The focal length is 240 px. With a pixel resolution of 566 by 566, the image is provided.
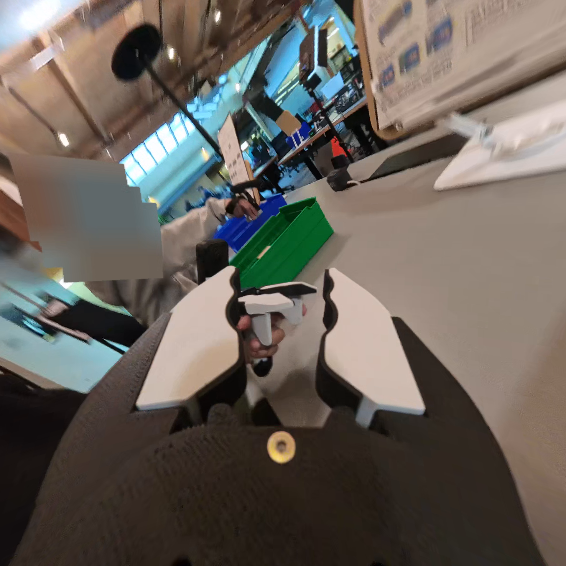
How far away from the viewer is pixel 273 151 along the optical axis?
499.9 cm

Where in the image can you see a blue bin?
[245,226]

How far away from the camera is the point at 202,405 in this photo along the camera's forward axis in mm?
65

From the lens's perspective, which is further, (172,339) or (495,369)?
(495,369)

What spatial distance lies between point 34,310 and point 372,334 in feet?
18.586

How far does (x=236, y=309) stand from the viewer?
0.104m

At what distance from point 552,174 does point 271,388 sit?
18.60 inches

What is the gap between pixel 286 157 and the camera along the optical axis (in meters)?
2.977

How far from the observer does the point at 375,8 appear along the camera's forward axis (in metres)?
0.349

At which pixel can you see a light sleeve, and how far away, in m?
[189, 226], 0.963 m

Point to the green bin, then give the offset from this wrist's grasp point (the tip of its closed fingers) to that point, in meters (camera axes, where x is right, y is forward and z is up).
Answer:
[284,242], offset (0.005, 0.391, 0.085)

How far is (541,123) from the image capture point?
1.180 feet

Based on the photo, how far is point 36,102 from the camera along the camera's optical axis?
3296 millimetres

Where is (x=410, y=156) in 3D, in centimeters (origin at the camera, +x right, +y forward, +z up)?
(32.8, 60.9, 32.5)

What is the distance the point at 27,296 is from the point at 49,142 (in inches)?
103.06

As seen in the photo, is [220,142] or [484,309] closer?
[484,309]

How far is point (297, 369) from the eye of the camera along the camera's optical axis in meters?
0.361

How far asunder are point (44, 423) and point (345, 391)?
34.6 cm

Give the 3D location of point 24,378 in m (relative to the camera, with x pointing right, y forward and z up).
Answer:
(-2.937, 2.699, -1.091)

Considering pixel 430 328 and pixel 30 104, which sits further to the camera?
pixel 30 104
